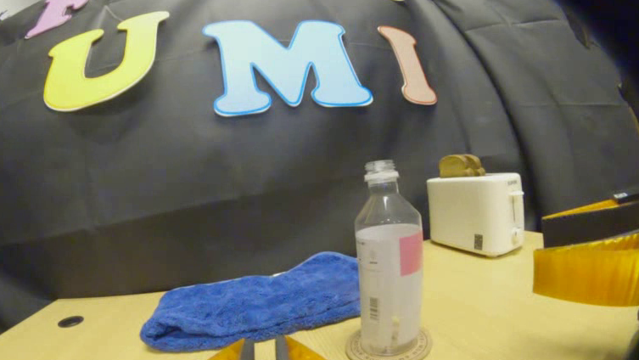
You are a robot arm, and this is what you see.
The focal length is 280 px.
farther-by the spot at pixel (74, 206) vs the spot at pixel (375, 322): 17.7 cm
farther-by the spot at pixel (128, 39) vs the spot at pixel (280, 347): 37.6 cm
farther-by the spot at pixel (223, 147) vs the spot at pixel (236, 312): 22.2 cm
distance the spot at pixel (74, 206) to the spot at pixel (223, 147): 36.2 cm
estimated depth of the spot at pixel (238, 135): 54.4 cm
